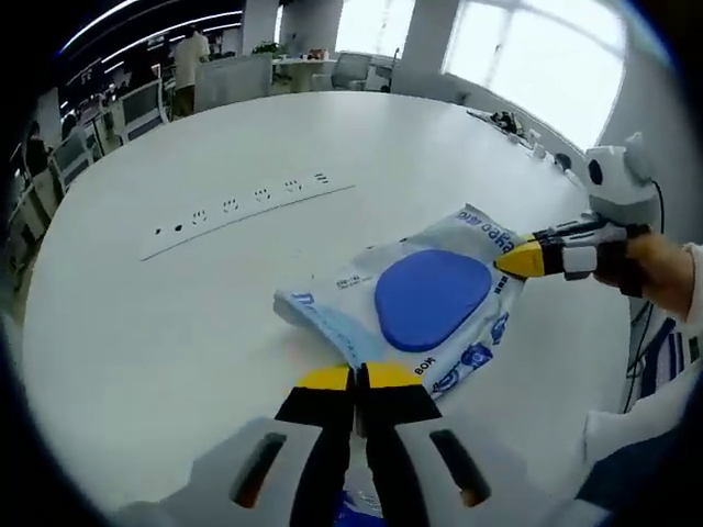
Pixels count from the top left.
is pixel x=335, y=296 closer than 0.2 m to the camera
Yes

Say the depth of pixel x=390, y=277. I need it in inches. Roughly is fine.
6 in

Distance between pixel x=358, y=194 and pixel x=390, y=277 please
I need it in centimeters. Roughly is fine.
17 cm

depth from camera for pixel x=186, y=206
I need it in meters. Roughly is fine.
0.24 m

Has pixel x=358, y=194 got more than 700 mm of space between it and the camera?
No

